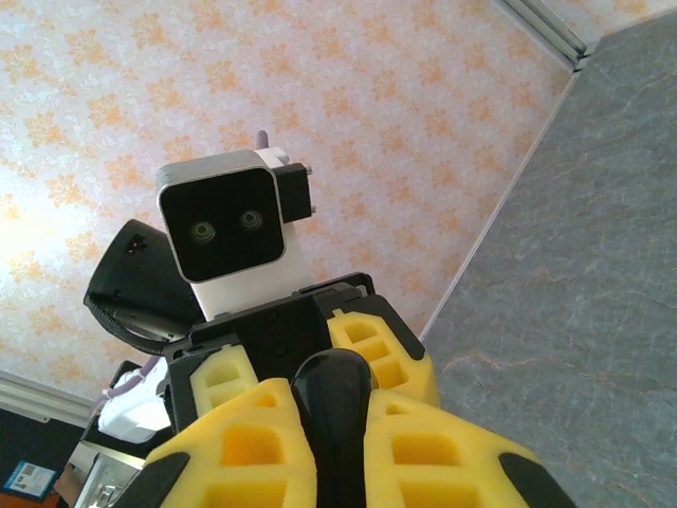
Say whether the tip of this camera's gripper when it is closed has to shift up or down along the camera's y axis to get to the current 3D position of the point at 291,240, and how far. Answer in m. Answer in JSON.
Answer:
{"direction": "up", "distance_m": 0.039}

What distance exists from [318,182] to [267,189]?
60.5 centimetres

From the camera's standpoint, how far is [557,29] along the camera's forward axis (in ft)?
2.525

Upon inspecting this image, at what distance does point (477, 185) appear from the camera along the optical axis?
0.827 meters

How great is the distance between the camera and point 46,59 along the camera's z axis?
2.021 ft

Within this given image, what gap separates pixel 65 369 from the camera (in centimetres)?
70.7

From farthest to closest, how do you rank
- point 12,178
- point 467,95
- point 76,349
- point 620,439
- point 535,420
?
1. point 467,95
2. point 76,349
3. point 12,178
4. point 535,420
5. point 620,439

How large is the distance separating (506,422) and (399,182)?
448mm

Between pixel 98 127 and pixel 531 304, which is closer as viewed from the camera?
pixel 531 304

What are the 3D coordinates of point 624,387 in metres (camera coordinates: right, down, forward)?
(0.289, 0.141, 0.420)

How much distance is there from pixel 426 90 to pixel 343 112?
0.543 feet

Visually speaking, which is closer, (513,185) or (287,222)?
(287,222)

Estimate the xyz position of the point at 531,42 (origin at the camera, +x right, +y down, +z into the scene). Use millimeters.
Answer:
(365, -402, 792)

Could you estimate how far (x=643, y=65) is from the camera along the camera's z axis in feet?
1.990

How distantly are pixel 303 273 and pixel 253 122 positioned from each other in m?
0.580

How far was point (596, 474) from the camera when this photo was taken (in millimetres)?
404

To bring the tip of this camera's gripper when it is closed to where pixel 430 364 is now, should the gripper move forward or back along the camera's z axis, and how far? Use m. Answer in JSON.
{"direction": "forward", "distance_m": 0.043}

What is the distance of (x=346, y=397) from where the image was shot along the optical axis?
0.085 m

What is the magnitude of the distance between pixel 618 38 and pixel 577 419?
24.60 inches

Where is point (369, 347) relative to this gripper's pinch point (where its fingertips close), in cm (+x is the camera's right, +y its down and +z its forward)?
(0.9, -0.2, 4.9)

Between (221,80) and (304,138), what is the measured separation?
0.533ft

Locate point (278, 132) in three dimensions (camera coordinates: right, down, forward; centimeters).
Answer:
(-11.1, -20.4, 71.5)

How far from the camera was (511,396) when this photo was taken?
21.08 inches

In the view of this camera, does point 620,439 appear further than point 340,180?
No

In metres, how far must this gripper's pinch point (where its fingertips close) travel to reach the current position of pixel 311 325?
0.083

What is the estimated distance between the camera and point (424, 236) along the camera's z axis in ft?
2.695

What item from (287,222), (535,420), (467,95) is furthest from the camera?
(467,95)
